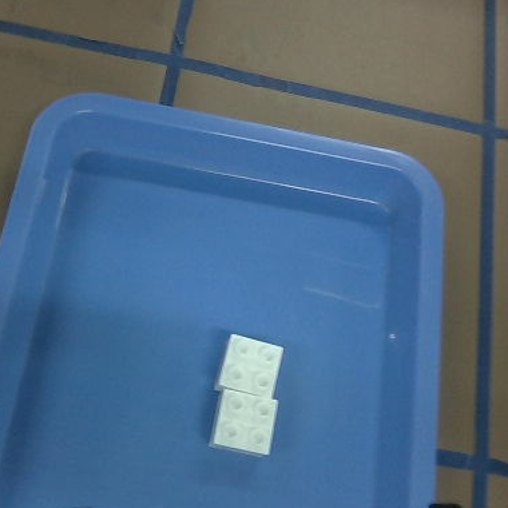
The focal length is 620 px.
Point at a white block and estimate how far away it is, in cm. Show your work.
Location: (251, 361)
Opposite edges: (223, 360), (277, 374)
Apparent span = sqrt((277 - 223)**2 + (374 - 360)**2) = 56 px
Actual span ~ 3.3 cm
Distance from the camera = focal length * actual span / apparent span = 620 * 3.3 / 56 = 36.5 cm
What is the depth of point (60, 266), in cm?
38.4
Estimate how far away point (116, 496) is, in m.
0.347
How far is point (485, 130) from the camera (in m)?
0.463
